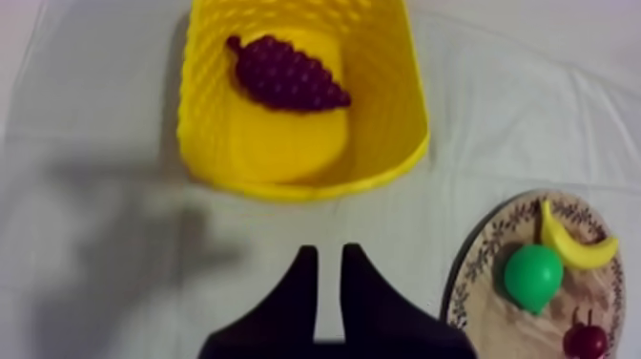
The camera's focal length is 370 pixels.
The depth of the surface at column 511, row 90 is 447 mm.
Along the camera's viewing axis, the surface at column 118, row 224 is 333 mm out.
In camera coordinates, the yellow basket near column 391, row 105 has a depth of 322 mm.
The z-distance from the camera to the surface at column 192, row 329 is 322 mm.
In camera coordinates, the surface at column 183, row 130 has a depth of 255 mm.
